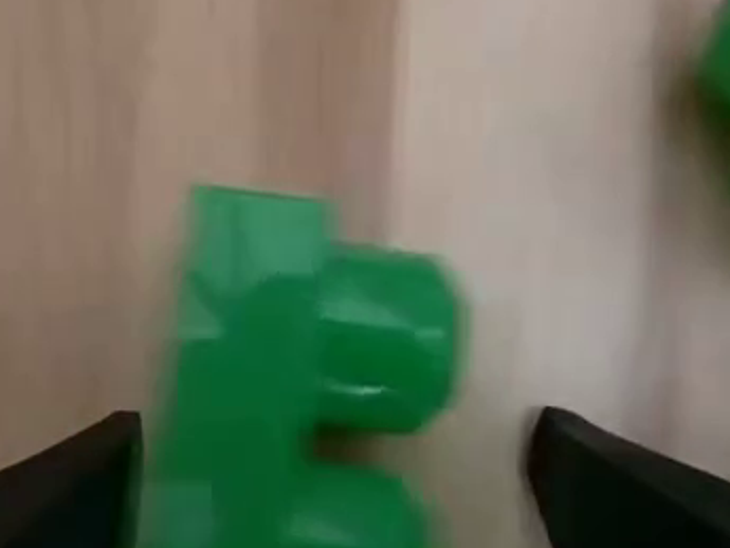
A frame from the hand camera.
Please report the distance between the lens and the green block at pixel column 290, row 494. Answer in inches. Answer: 3.3 in.
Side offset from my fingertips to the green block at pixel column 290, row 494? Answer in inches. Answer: 0.4 in to the left.
